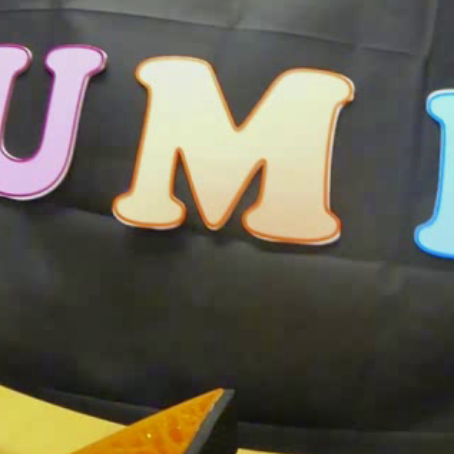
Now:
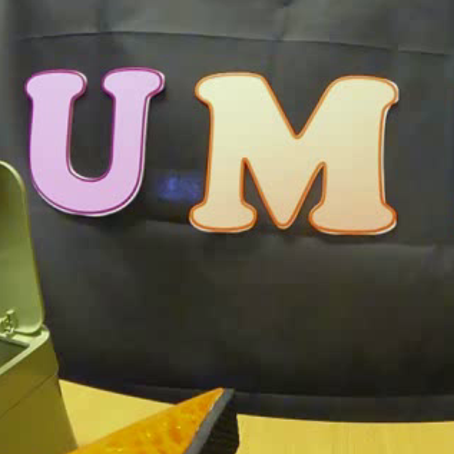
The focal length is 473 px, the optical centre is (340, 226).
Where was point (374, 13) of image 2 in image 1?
[337, 7]
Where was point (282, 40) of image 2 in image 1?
[236, 28]
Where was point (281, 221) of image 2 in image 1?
[212, 221]
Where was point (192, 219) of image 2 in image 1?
[116, 211]
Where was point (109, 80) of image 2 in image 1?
[52, 57]
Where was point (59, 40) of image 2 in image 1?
[13, 15]
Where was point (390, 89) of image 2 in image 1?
[345, 85]
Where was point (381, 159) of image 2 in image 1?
[329, 160]
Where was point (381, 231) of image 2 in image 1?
[323, 241]
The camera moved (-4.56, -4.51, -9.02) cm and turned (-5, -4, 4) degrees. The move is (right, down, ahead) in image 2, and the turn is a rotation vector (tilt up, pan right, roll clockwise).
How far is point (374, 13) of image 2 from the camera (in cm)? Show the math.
Match in image 1: (337, 7)
Lens distortion: too large to triangulate
Estimated depth ≈ 74.6 cm
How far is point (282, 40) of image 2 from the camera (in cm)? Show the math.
Match in image 1: (236, 28)
Lens distortion: too large to triangulate
Estimated depth ≈ 74.1 cm
